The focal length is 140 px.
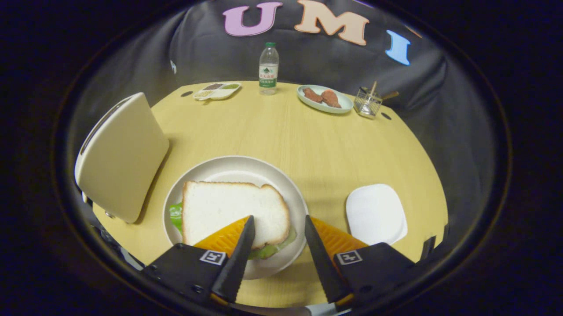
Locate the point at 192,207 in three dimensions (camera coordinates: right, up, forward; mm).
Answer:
(-119, -65, 150)

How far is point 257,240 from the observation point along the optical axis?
141 millimetres

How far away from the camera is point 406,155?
35.3 centimetres

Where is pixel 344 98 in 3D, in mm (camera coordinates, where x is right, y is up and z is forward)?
(237, 299, 485)

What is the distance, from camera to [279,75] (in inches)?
24.67

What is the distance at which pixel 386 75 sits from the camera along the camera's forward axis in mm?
487

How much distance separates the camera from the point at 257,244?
13.7 cm

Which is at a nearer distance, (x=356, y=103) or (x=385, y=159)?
(x=385, y=159)

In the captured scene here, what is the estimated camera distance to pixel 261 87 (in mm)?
432

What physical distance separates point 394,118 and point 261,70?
658mm

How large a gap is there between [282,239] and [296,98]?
0.487 m

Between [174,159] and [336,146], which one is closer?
[174,159]

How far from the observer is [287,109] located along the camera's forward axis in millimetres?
407

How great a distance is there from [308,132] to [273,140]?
96 mm

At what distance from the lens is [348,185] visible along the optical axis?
254 mm

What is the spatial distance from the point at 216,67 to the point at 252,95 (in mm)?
431

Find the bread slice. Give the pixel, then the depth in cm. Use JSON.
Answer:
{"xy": [233, 210], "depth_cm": 16.1}
